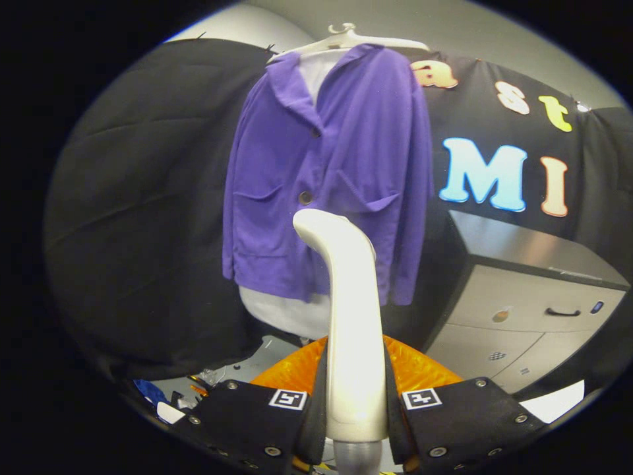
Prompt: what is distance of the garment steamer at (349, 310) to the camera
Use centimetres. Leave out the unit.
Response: 11.7

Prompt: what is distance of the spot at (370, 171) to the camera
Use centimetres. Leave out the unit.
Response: 31.0

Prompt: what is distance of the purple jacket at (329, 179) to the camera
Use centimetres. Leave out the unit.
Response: 31.4

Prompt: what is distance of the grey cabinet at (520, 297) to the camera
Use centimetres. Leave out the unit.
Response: 23.5

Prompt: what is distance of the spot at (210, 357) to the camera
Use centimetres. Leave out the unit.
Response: 94.5

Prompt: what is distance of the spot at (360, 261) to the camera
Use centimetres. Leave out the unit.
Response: 14.1

